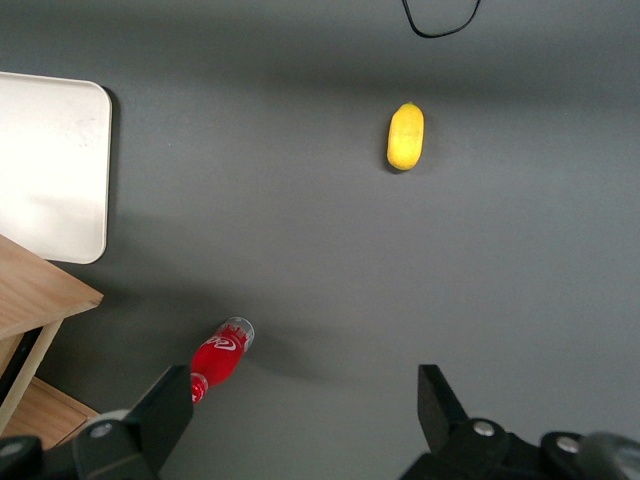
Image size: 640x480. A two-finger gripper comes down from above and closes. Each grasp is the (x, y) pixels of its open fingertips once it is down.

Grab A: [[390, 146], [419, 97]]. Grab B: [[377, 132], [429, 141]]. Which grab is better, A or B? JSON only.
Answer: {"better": "B", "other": "finger_hits_object"}

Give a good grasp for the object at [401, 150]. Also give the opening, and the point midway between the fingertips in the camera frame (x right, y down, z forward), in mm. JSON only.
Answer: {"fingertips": [[381, 136], [426, 139]], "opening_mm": 64, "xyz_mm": [111, -145, 542]}

